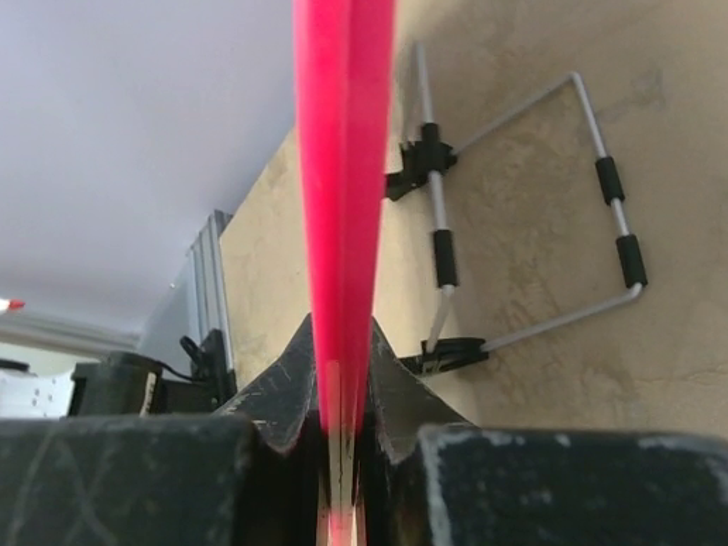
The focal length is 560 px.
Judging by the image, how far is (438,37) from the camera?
0.465 meters

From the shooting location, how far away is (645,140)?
290 millimetres

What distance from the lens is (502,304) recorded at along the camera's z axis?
0.339 metres

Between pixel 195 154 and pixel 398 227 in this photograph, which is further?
pixel 195 154

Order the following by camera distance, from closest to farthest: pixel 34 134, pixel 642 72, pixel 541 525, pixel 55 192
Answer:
pixel 541 525
pixel 642 72
pixel 34 134
pixel 55 192

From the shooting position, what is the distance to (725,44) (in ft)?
0.877

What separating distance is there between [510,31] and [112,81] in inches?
17.19

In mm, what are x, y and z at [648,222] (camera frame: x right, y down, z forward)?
(141, -25, 278)

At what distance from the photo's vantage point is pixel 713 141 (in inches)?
10.29

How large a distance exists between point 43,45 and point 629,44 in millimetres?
551

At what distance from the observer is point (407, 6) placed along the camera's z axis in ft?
1.701

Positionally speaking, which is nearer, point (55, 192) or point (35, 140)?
point (35, 140)

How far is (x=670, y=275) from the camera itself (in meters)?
0.262

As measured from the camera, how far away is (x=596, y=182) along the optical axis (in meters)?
0.307

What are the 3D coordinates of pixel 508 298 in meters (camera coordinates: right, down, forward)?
(0.087, 0.015, 0.337)

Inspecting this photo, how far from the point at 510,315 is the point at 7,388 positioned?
46.8 centimetres

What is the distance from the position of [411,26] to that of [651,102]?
27.5 cm
